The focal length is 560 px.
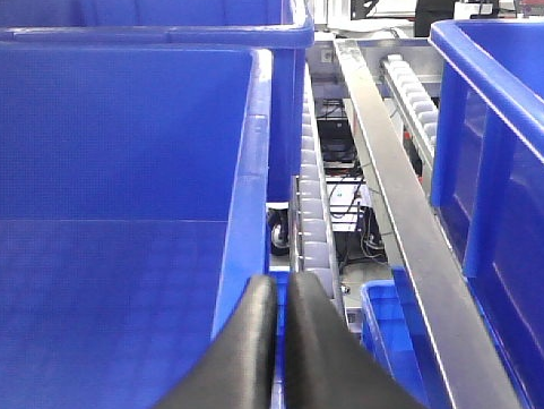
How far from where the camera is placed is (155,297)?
0.409 m

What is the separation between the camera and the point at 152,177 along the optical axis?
470 mm

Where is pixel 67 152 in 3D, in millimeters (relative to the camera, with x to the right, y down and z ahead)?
(-168, -43, 460)

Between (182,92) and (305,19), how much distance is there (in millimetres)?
129

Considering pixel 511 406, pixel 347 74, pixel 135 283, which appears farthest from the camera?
pixel 347 74

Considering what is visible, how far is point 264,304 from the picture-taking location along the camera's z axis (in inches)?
3.95

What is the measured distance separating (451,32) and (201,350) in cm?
29.9

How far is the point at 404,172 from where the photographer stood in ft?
1.714

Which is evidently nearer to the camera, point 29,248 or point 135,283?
point 135,283

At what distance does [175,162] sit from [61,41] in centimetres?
12.7

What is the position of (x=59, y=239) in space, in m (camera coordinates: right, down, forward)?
(-0.177, 0.029, 0.470)

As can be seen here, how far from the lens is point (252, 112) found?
1.055 ft

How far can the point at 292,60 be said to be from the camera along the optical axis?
0.447 m

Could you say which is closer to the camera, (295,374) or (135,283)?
(295,374)

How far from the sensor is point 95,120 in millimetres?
446

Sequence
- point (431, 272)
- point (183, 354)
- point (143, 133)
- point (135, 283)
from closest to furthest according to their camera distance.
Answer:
point (183, 354) → point (431, 272) → point (135, 283) → point (143, 133)

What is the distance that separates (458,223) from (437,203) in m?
0.042

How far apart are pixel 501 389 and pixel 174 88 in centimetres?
30.3

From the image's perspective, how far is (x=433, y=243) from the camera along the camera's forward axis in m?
0.420

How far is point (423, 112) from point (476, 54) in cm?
38.8

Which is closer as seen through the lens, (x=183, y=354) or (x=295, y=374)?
(x=295, y=374)

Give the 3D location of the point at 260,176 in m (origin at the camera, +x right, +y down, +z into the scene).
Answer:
(-0.005, -0.013, 0.256)

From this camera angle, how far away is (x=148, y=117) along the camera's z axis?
0.444m
